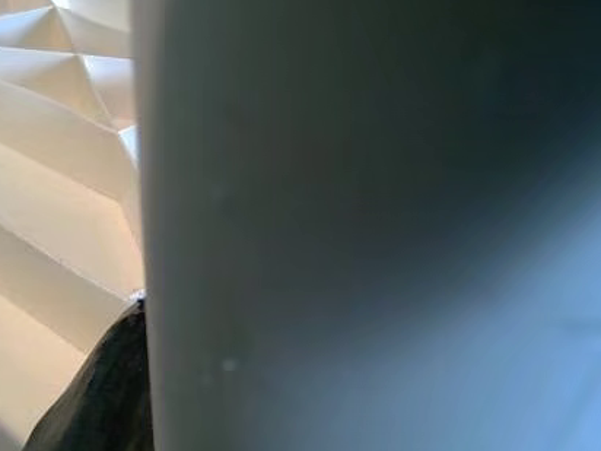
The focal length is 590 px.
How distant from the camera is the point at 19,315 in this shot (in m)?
0.170

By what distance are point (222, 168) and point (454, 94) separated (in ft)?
0.063

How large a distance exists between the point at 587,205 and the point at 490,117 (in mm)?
12

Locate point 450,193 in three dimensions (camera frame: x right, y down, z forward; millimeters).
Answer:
(12, -3, 48)

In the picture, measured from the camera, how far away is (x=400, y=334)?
0.053 meters

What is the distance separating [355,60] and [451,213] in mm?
15

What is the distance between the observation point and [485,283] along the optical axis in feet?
0.170

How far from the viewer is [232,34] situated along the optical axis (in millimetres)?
47

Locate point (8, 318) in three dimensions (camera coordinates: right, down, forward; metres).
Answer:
(-0.087, 0.028, 0.168)

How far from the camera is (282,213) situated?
0.050 metres

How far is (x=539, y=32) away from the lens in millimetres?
45

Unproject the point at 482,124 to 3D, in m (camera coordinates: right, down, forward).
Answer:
(0.014, -0.008, 0.047)

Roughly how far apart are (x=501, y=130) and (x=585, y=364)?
25mm

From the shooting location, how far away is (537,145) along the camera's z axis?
1.89 inches

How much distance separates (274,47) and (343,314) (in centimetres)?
2.3

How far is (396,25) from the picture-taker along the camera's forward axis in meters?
0.045

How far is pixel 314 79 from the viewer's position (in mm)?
47

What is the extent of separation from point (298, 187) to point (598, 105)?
0.024 metres
